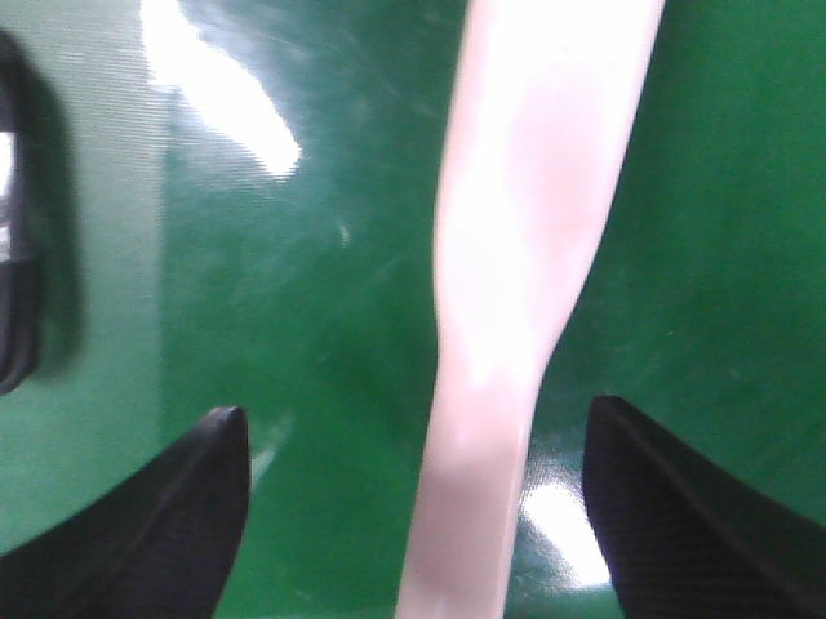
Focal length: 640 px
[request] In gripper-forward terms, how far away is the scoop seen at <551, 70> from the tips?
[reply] about 1.6 inches
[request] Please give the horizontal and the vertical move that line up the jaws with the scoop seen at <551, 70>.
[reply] right: 1.1 inches; up: 2.6 inches
